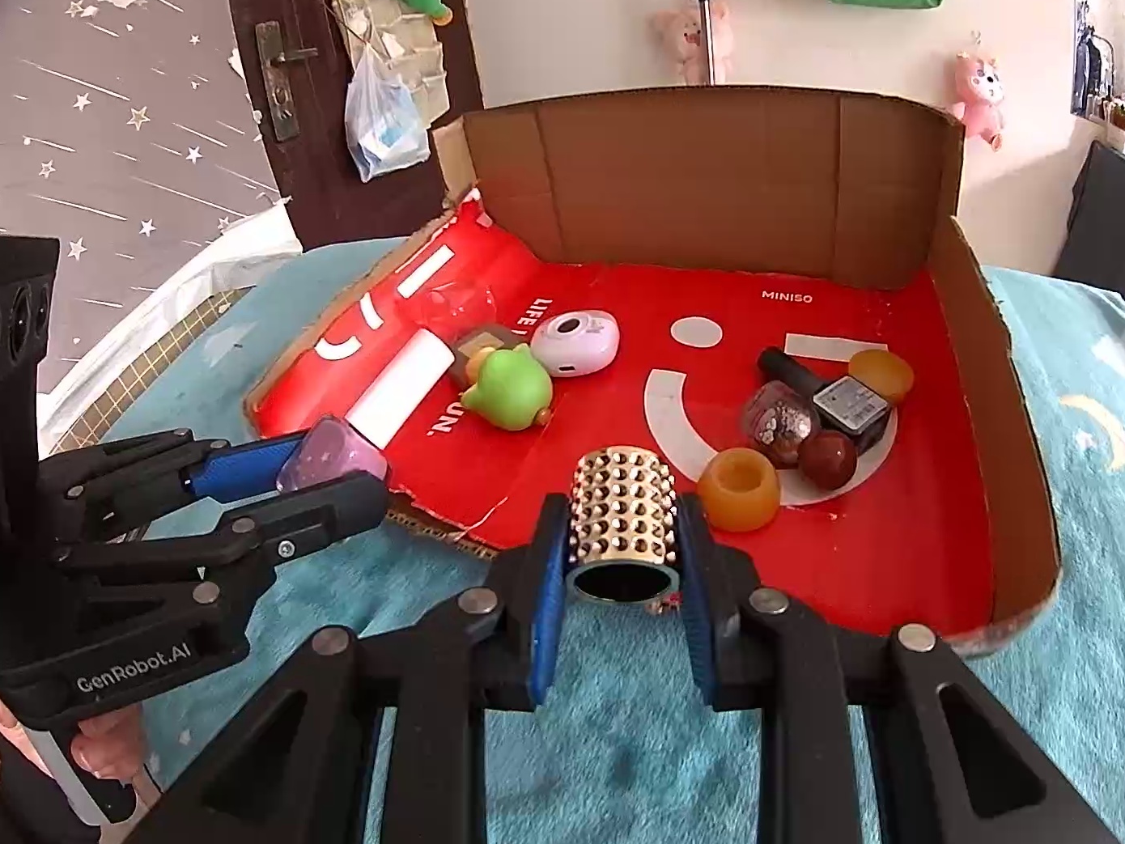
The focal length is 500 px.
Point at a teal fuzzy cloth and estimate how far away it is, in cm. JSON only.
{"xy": [619, 752], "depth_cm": 13.7}
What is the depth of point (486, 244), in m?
0.381
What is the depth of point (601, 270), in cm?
38.0
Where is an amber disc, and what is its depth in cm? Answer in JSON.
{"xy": [882, 376], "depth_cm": 23.2}
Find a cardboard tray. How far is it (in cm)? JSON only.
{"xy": [1016, 388], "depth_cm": 13.9}
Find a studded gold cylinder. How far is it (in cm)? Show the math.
Pixel: (623, 518)
Edge pixels: (571, 524), (673, 524)
Size in pixels = 673 − 571 = 102 px
True size ≈ 2.2 cm
Depth = focal length × true size / size in pixels = 500 × 2.2 / 102 = 10.8 cm
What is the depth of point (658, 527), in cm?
10.3
